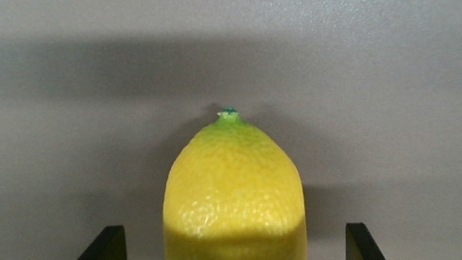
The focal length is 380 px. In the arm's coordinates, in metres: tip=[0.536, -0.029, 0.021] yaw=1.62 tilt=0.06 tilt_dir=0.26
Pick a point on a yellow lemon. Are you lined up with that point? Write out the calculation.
Yellow lemon: at (234, 221)
Where the gripper would land: (236, 229)
Offset right in the image ≈ 0.001 m
Offset up in the image ≈ 0.022 m
Image right, in the arm's axes = (cos(yaw), sin(yaw)) = (cos(1.62), sin(1.62)) = (-0.049, 0.999)
Image up, in the arm's axes = (-sin(yaw), cos(yaw)) = (-0.999, -0.049)
Move = offset right × image right + offset up × image up = 0.001 × (-0.049, 0.999) + 0.022 × (-0.999, -0.049) = (-0.022, 0.000) m
Goal = tip + move = (0.536, -0.029) + (-0.022, 0.000) = (0.514, -0.029) m
Length of the move = √((-0.022)² + 0.000²) = 0.022 m
Lined up (within 0.02 m)? 0.022 ≥ 0.02, so no
